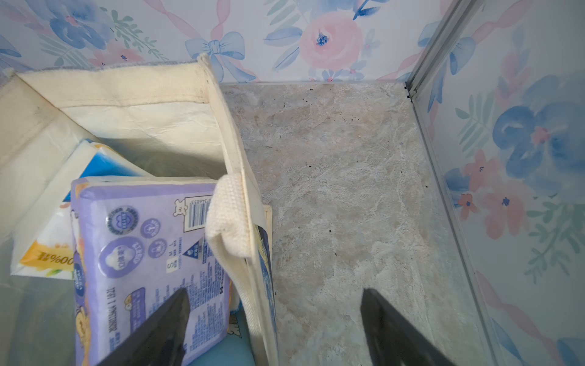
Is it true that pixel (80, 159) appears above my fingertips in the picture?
Yes.
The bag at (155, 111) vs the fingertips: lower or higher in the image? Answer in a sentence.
In the image, the bag at (155, 111) appears higher than the fingertips.
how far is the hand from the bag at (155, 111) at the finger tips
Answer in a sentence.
The fingertips are 16.7cm from the bag at (155, 111).
